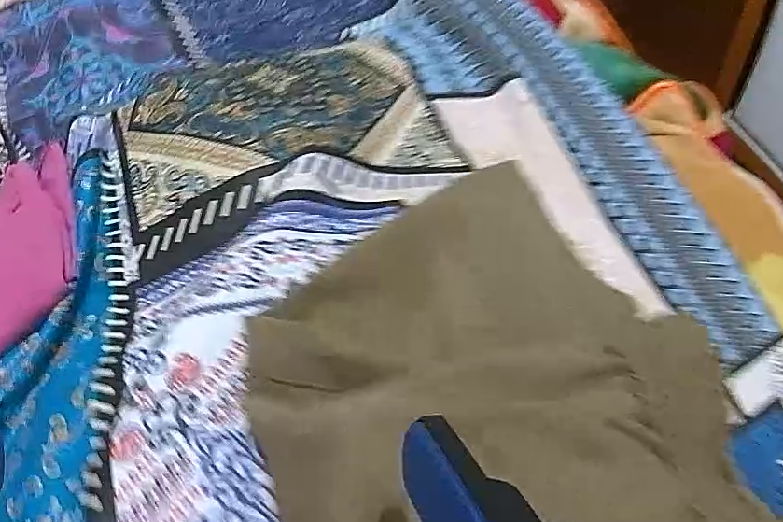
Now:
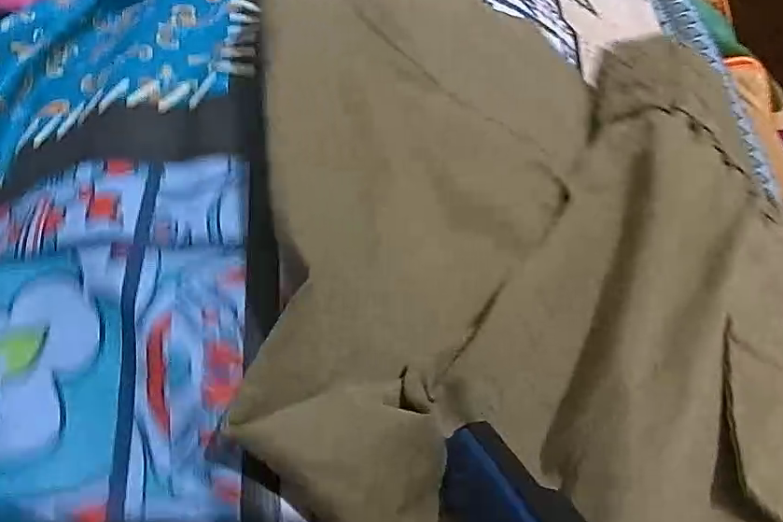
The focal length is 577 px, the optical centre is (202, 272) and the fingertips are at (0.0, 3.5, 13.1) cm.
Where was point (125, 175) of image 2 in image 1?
out of view
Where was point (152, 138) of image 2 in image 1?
out of view
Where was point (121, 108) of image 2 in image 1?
out of view
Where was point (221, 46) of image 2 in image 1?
[84, 469]
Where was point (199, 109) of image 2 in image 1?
out of view
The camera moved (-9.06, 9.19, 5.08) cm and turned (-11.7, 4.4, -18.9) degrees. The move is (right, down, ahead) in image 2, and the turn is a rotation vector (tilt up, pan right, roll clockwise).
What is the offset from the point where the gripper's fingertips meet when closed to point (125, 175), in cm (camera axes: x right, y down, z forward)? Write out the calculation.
Same point in image 1: out of view, so can't triangulate
Estimated depth ≈ 15.3 cm
Right of the camera = (x − centre x) × depth / focal length = (125 − 202) × 15.3 / 577 = -2.0 cm
Down from the camera = (y − centre y) × depth / focal length = (175 − 272) × 15.3 / 577 = -2.6 cm
From the fingertips = (right, down, depth) − fingertips = (-2.0, -2.6, 15.3) − (0.0, 3.5, 13.1) = (-2.0, -6.1, 2.2) cm
Between the fingers? no
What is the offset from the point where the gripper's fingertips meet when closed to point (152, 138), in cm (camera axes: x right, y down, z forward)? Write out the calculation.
Same point in image 1: out of view, so can't triangulate
Estimated depth ≈ 15.9 cm
Right of the camera = (x − centre x) × depth / focal length = (152 − 202) × 15.9 / 577 = -1.4 cm
Down from the camera = (y − centre y) × depth / focal length = (138 − 272) × 15.9 / 577 = -3.7 cm
From the fingertips = (right, down, depth) − fingertips = (-1.4, -3.7, 15.9) − (0.0, 3.5, 13.1) = (-1.4, -7.2, 2.8) cm
Between the fingers? no
